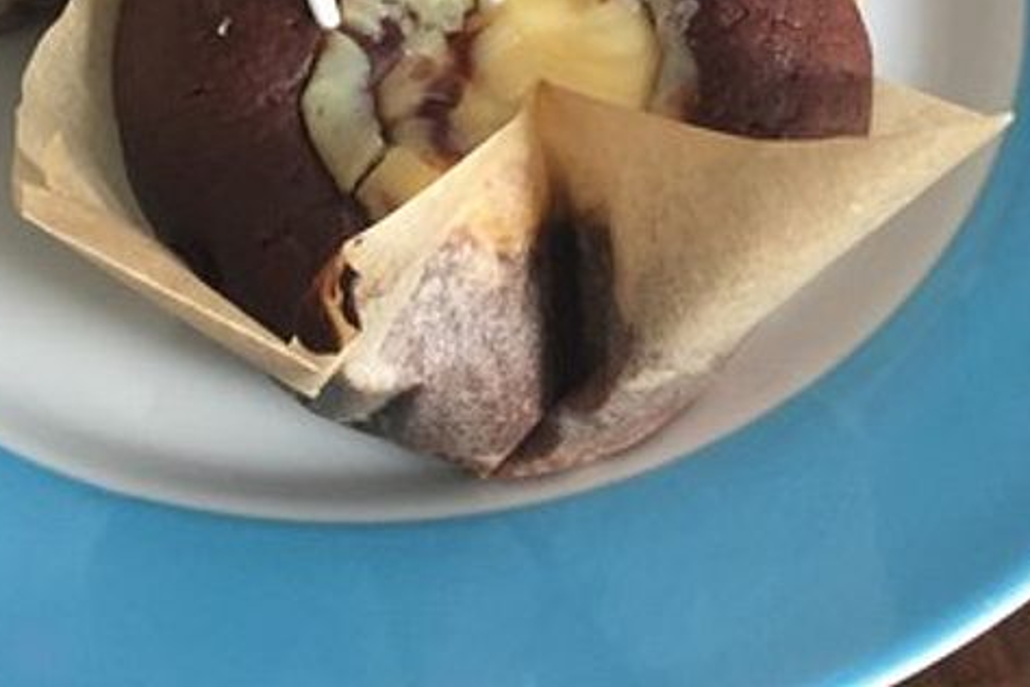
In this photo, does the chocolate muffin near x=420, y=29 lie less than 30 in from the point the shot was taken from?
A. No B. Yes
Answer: B. Yes
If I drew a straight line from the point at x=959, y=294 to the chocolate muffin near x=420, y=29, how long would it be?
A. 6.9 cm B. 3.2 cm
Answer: A. 6.9 cm
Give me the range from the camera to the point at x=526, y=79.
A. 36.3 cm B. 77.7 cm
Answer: A. 36.3 cm
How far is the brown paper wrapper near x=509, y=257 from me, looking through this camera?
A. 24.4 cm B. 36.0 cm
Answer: B. 36.0 cm
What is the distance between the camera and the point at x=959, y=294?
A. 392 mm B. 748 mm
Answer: A. 392 mm
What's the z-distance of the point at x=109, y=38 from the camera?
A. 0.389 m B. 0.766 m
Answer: A. 0.389 m
